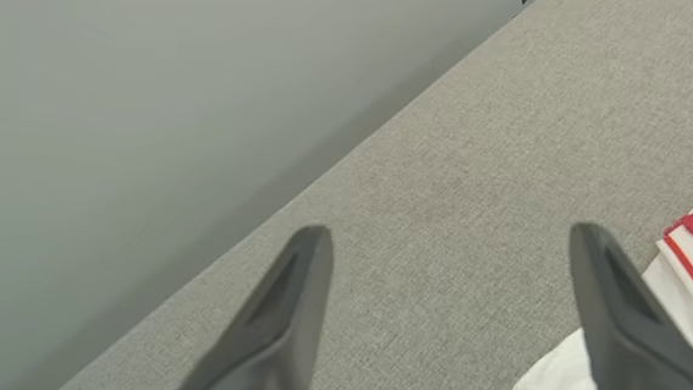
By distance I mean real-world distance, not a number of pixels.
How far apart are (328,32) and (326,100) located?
0.074 meters

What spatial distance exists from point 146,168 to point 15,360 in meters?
0.195

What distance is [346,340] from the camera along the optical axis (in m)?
0.297

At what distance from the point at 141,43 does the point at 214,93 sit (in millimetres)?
80

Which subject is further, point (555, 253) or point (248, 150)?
point (248, 150)

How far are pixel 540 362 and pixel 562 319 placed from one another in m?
0.031

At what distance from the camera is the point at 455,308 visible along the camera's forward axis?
0.968 feet

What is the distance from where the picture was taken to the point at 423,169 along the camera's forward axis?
0.374m

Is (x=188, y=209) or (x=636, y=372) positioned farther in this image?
(x=188, y=209)

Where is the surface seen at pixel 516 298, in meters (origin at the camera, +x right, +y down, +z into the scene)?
(0.086, 0.053, 0.292)

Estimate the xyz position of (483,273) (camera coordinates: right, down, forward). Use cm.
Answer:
(7.2, 4.1, 30.7)

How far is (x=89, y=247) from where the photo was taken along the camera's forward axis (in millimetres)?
520

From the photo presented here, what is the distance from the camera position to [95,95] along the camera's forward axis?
45.6cm

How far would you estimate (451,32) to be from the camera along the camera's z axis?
69.9 cm

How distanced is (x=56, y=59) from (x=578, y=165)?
0.349 meters

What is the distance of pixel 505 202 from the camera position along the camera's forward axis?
33.9cm

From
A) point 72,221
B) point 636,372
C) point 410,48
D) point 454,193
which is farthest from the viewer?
point 410,48

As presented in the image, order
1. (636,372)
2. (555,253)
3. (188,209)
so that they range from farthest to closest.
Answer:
(188,209) → (555,253) → (636,372)

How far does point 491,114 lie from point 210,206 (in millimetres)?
301

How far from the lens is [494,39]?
1.582ft

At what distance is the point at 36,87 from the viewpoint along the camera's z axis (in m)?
0.424

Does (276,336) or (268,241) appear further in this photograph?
(268,241)

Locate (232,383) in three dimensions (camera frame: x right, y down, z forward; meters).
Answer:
(-0.014, 0.023, 0.076)
